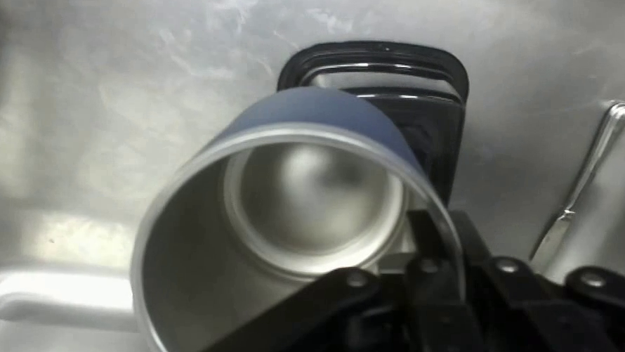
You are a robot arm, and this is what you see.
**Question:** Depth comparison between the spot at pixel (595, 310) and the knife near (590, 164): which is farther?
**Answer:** Probably the knife near (590, 164).

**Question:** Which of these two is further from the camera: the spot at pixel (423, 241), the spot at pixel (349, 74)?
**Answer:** The spot at pixel (349, 74) is further away.

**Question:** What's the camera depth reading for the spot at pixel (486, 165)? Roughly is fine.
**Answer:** 428 millimetres, roughly.

